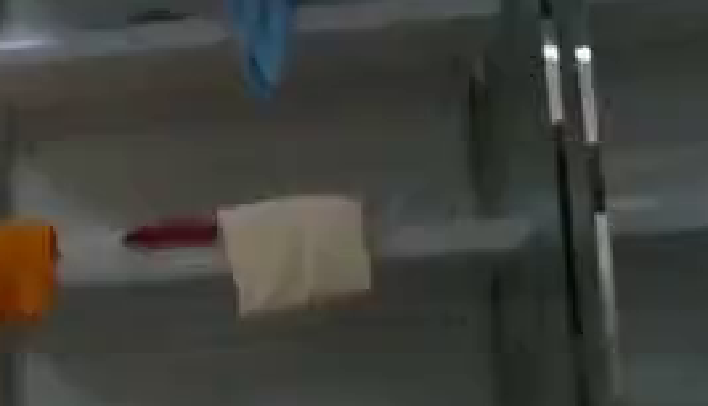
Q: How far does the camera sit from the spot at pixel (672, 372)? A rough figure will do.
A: Maybe 153 centimeters.
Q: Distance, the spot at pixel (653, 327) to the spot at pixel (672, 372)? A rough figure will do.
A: 8 centimeters or so.
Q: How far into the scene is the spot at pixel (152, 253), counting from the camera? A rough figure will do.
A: Its depth is about 125 centimeters.
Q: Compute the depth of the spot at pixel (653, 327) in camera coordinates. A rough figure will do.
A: It's 154 centimeters away.
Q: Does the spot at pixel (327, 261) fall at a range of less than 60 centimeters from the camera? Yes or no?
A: no
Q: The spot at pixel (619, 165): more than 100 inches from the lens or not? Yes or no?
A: no
